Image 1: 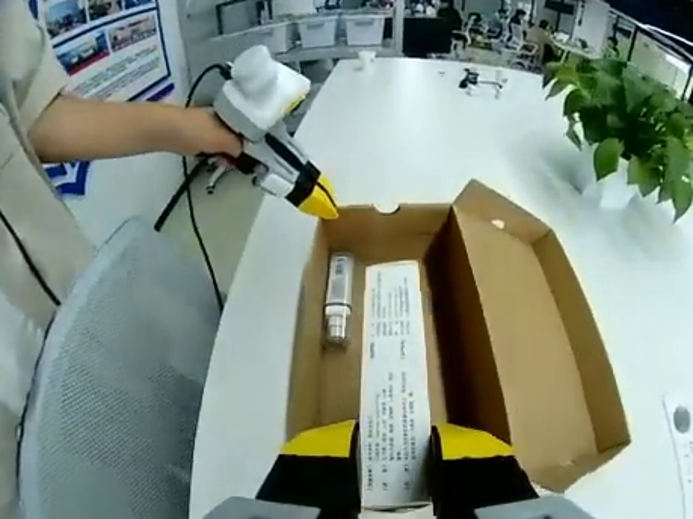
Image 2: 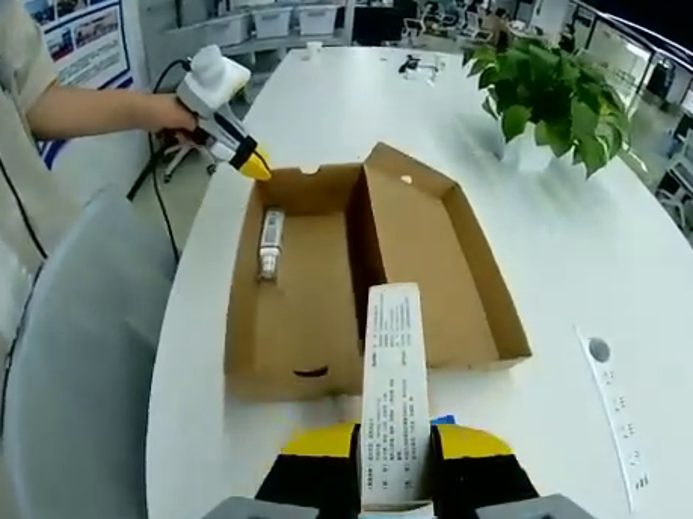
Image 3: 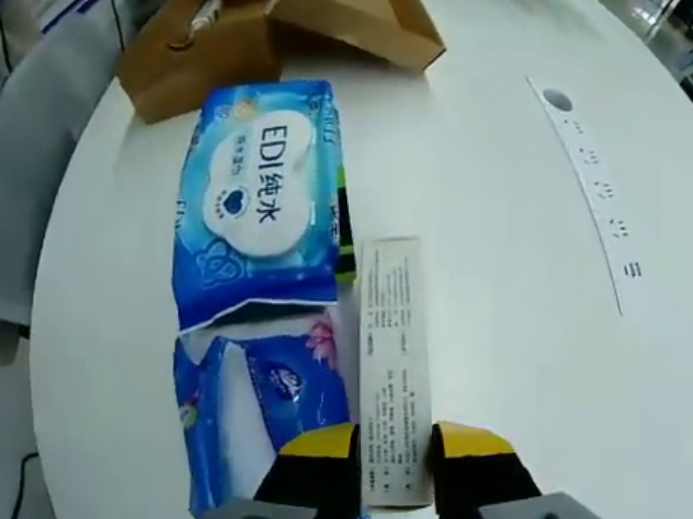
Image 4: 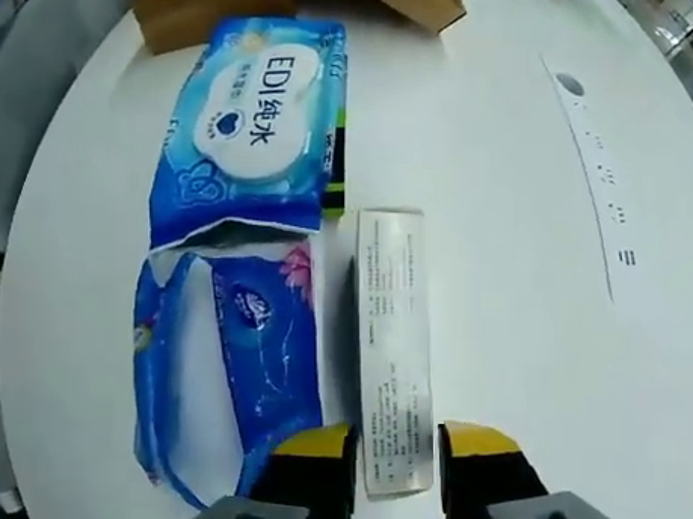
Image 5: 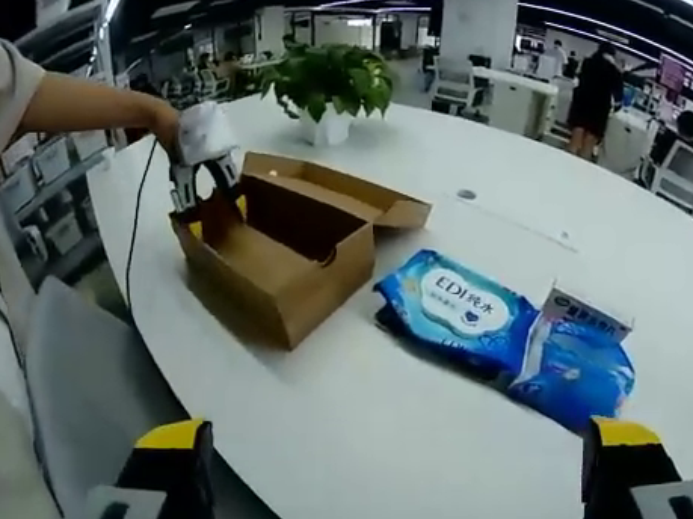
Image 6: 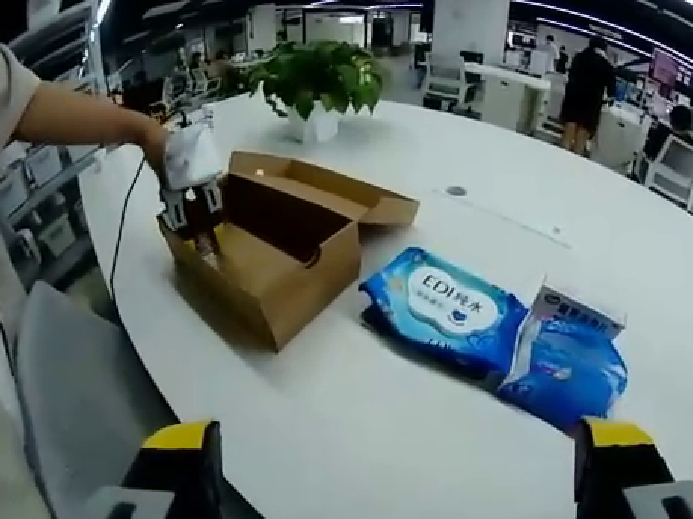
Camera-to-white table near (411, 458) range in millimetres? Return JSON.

{"answer_mm": 244}

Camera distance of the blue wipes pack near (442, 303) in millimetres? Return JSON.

{"answer_mm": 336}

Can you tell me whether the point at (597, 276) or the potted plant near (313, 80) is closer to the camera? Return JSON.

{"answer": "point at (597, 276)"}

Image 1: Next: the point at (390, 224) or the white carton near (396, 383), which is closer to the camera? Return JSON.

{"answer": "white carton near (396, 383)"}

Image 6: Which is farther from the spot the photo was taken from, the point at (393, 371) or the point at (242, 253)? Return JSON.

{"answer": "point at (242, 253)"}

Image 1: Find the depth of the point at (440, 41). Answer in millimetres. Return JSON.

{"answer_mm": 2235}

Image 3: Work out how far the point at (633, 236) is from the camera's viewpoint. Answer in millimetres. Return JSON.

{"answer_mm": 212}

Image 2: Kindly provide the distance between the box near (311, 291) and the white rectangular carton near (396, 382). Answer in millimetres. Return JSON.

{"answer_mm": 291}

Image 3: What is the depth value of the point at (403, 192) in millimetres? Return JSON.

{"answer_mm": 229}

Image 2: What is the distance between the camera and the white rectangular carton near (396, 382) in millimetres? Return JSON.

{"answer_mm": 118}

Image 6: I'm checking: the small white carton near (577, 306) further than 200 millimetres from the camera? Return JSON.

{"answer": true}

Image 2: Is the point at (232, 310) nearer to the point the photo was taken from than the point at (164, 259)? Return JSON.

{"answer": true}

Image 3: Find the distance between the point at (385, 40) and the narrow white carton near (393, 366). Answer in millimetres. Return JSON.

{"answer_mm": 255}

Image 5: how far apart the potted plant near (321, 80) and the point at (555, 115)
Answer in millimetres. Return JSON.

{"answer_mm": 2747}

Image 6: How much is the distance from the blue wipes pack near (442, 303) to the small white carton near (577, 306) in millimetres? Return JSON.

{"answer_mm": 162}

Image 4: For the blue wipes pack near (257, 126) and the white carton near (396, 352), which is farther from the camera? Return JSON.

{"answer": "blue wipes pack"}

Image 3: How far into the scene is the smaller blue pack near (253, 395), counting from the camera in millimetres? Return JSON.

{"answer_mm": 128}

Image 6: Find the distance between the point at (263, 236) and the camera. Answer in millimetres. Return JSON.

{"answer_mm": 516}

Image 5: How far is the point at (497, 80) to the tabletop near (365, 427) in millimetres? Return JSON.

{"answer_mm": 3296}

